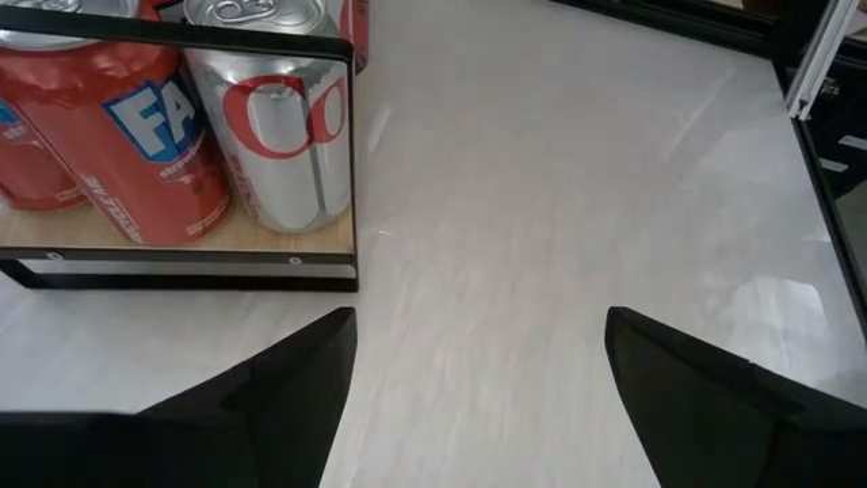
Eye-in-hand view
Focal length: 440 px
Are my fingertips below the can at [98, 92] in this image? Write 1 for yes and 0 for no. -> 1
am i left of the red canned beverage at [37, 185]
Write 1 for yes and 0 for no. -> 0
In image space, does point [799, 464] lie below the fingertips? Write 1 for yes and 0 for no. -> 1
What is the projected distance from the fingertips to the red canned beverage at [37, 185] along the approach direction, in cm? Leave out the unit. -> 12.0
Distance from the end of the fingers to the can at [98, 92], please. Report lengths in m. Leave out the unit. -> 0.159
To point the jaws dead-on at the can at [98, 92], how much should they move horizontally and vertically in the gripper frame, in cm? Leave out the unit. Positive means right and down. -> [-13.2, -5.5]
